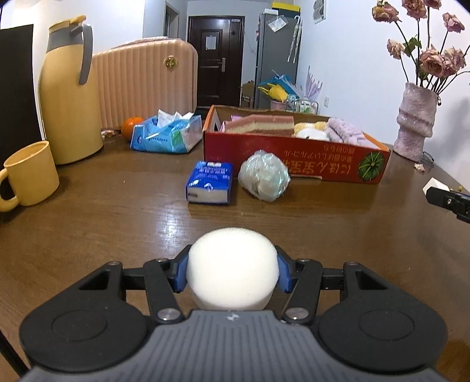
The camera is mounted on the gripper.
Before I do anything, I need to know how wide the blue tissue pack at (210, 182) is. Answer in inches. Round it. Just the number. 2
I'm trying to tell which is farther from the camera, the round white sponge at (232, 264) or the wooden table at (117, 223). wooden table
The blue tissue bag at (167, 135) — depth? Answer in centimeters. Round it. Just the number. 40
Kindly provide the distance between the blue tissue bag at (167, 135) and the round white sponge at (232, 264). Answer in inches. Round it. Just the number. 14
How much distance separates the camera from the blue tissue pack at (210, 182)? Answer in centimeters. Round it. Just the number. 27
